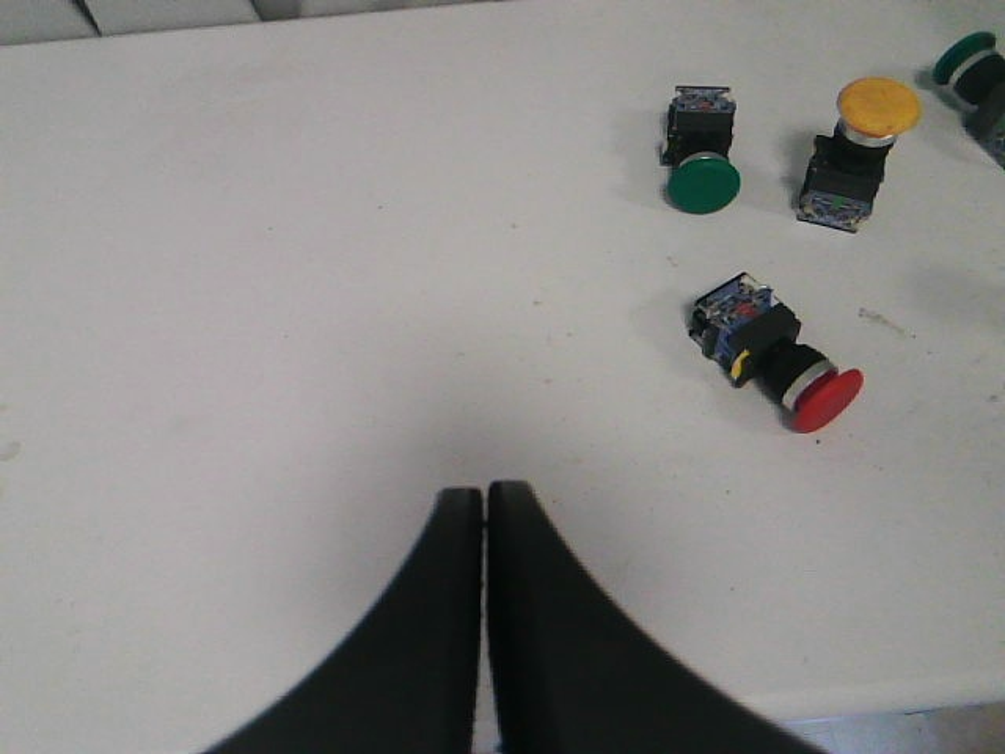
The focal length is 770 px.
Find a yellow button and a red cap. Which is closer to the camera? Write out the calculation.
Yellow button: pixel (881, 109), depth ≈ 37.9 cm
Red cap: pixel (828, 396), depth ≈ 34.1 cm
Comparison: 34.1 < 37.9
Answer: red cap
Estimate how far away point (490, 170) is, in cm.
46.9
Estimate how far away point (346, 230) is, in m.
0.449
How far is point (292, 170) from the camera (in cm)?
47.6
